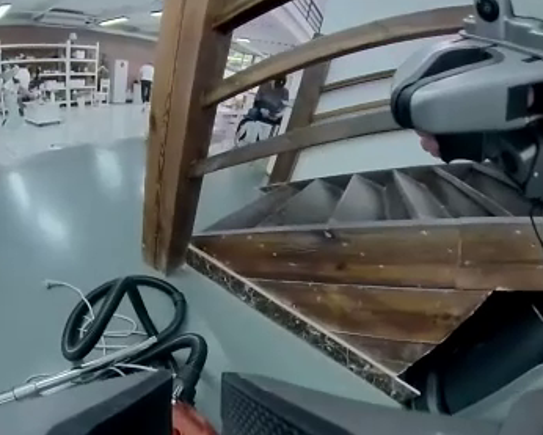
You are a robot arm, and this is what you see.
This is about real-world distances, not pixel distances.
**Question:** Between pixel 349,82 and pixel 305,209, how far is it? Tell me briefly.
**Answer:** Straight-line distance, pixel 305,209 to pixel 349,82: 123.2 cm.

**Question:** Between pixel 383,159 and pixel 13,250, how far is it? Tell me briefly.
**Answer:** Straight-line distance, pixel 13,250 to pixel 383,159: 235.4 cm.

**Question:** Between pixel 229,233 and pixel 385,201, how far is it? Tell me briefly.
**Answer:** Straight-line distance, pixel 385,201 to pixel 229,233: 99.5 cm.

**Question:** Which sits closer to the camera, pixel 305,209 or pixel 349,82, in this frame? Use a full sentence.
**Answer:** Of pixel 305,209 and pixel 349,82, the shallower in depth is pixel 305,209.

**Question:** How far into the scene is pixel 385,201, counting from the camera? Use a full sentence.
**Answer:** In camera coordinates, pixel 385,201 has a depth of 143.8 cm.

**Question:** camera-to-pixel 91,203 minus camera-to-pixel 13,250? Use a full sentence.
**Answer:** The depth of pixel 91,203 minus the depth of pixel 13,250 comes out to 53.5 cm.

**Question:** If I'm looking through this camera, how far away is pixel 229,233? Use a full sentence.
**Answer:** From the viewpoint of this photo, pixel 229,233 is 91.5 cm away.

**Question:** Pixel 383,159 — depth? Use a full sentence.
**Answer:** Seen from the camera, pixel 383,159 lies at a depth of 180.5 cm.

